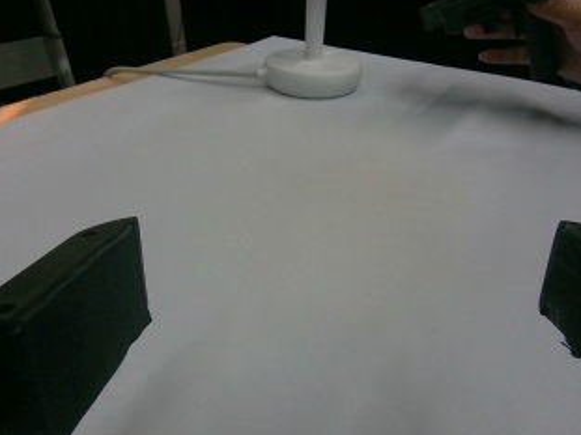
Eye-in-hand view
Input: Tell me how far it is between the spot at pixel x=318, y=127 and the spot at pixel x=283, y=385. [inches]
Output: 11in
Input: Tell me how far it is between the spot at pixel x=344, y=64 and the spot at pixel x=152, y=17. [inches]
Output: 46in
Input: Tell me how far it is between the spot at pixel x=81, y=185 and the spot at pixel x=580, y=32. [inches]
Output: 17in
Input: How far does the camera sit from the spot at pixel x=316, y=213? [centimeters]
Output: 28cm
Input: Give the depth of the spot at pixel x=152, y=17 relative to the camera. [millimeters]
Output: 1393mm
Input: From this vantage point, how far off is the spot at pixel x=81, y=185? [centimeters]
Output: 30cm
